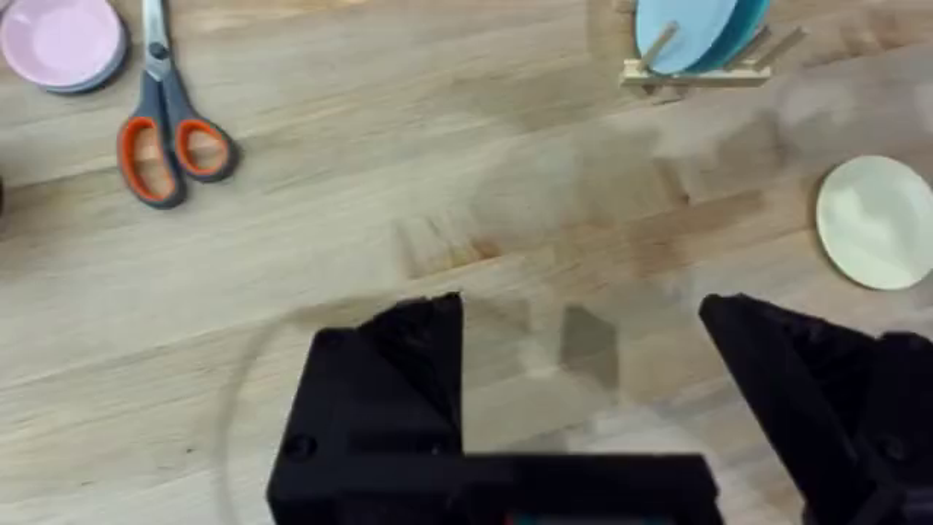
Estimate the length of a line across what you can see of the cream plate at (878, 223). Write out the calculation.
Physical size ≈ 11.4 cm
Edge pixels: (873, 155), (873, 288)
Size in pixels = 288 − 155 = 133 px
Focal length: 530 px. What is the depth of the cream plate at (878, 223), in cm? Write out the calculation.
Depth = focal length × physical size ÷ size in pixels = 530 × 11.4 ÷ 133 = 45.4 cm
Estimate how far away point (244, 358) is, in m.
0.380
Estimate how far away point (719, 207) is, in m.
0.438
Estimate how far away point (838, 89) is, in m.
0.467
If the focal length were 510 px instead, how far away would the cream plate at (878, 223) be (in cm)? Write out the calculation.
Depth = focal length × physical size ÷ size in pixels = 510 × 11.4 ÷ 133 = 43.7 cm
